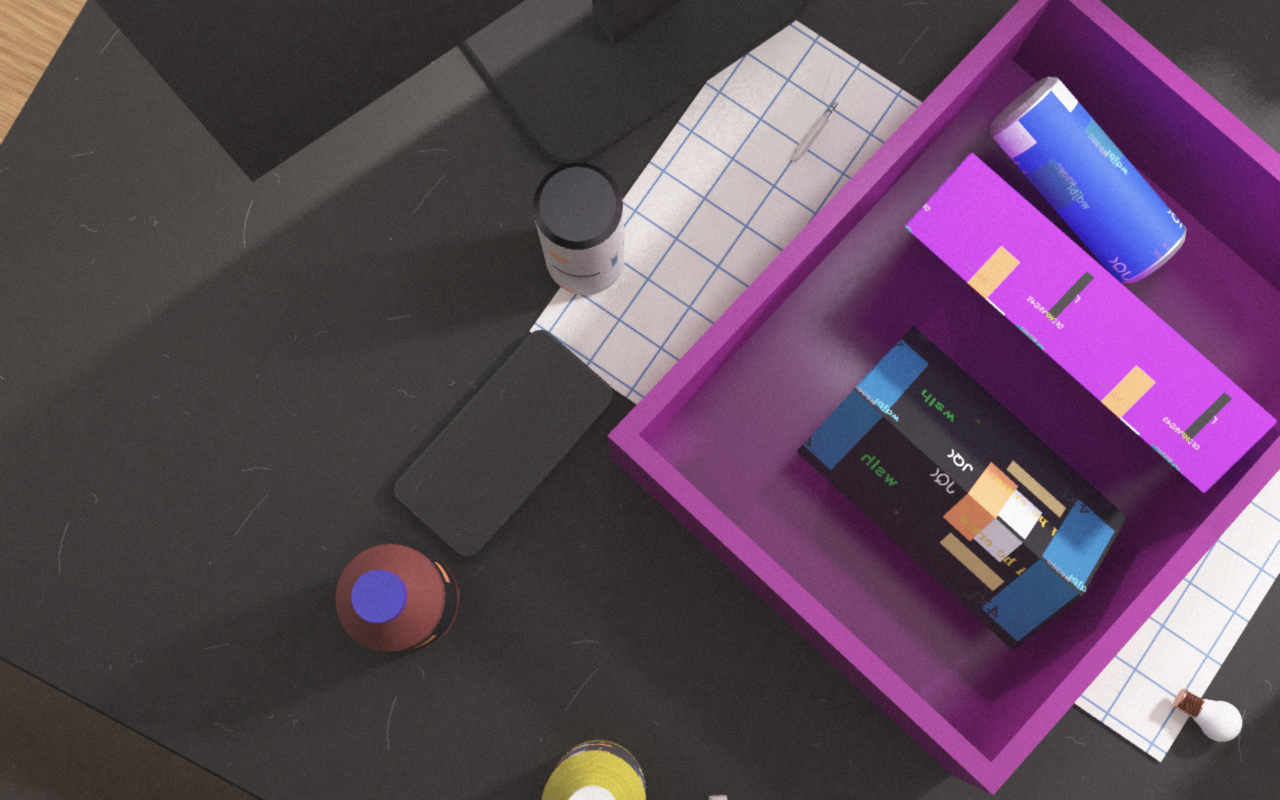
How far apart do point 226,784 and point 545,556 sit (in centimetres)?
50.1

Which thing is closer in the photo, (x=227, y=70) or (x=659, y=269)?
(x=227, y=70)

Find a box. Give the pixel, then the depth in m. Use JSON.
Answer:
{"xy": [1090, 323], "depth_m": 0.882}

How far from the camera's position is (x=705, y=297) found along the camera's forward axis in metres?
1.04

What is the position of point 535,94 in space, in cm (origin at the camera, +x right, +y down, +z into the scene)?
(-7.1, -20.7, 105.4)

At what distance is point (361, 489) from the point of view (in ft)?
3.37

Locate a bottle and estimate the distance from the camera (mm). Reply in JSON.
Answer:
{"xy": [396, 598], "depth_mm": 888}

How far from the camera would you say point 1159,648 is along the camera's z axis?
101.0cm

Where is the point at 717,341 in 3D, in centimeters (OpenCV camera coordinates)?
(4.6, -3.5, 92.1)

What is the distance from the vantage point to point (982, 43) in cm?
94.7

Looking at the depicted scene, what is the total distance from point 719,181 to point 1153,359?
321 mm

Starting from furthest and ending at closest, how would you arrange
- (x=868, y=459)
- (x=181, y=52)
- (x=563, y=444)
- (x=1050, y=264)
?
(x=563, y=444) → (x=868, y=459) → (x=1050, y=264) → (x=181, y=52)

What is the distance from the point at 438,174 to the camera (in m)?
1.06

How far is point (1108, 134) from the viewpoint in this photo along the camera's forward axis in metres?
1.05

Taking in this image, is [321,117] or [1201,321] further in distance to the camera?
[1201,321]

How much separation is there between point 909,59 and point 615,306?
0.873 feet

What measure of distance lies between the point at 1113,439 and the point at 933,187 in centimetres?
20.6

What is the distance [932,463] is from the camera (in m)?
0.92

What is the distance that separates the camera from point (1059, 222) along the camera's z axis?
3.449ft
